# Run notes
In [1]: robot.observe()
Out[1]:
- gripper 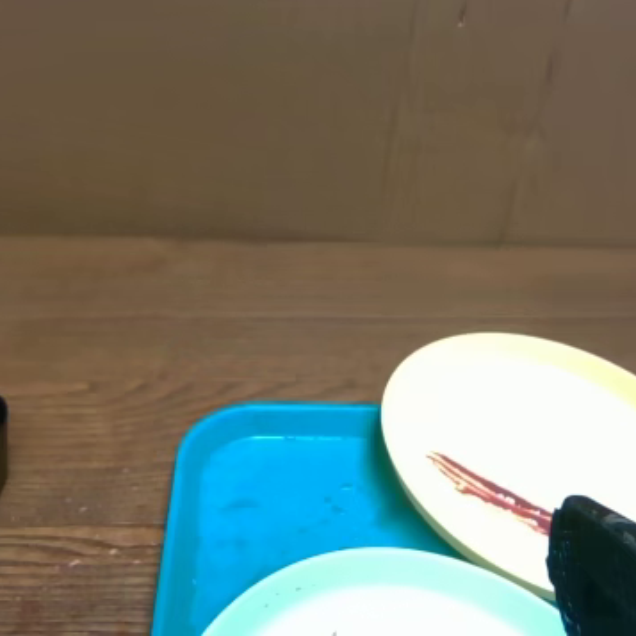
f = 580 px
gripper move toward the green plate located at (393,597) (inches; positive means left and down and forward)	-2.2, +6.0, +4.1
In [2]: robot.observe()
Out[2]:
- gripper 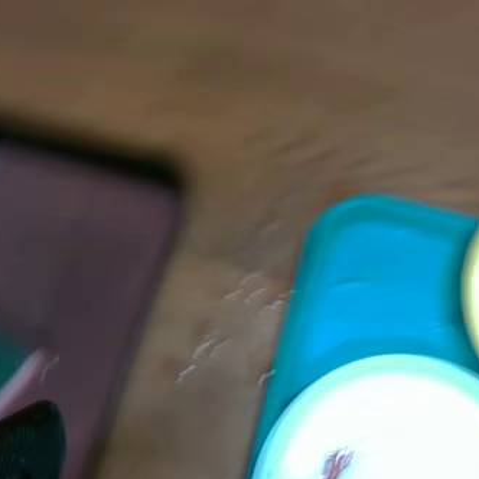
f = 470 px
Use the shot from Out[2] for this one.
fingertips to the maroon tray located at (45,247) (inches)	11.8
